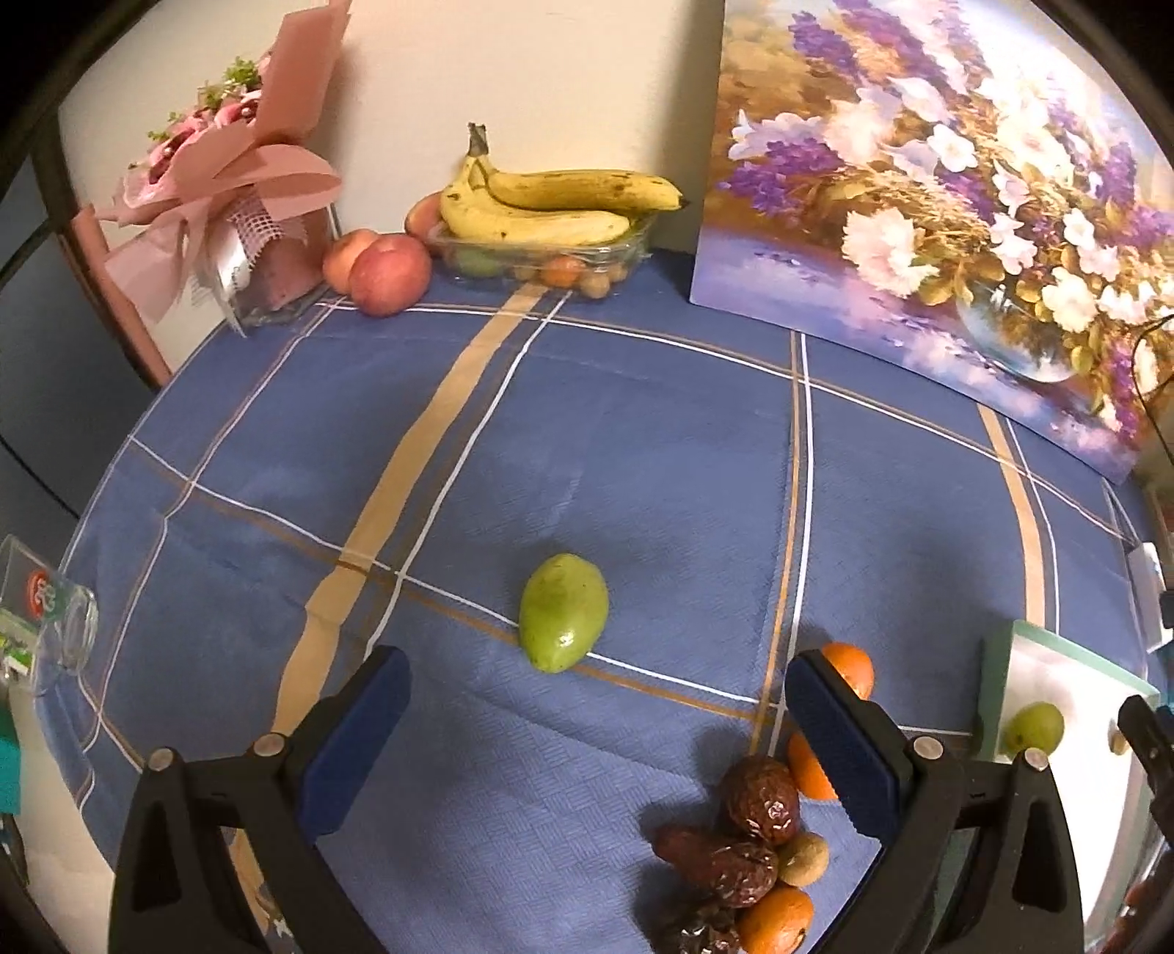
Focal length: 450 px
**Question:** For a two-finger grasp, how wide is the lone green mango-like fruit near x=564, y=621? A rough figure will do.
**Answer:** Best guess: 37 millimetres.

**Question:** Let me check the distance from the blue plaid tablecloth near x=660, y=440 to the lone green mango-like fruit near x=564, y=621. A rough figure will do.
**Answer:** My estimate is 130 millimetres.

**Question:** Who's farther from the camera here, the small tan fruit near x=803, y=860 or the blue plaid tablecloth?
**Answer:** I think the blue plaid tablecloth.

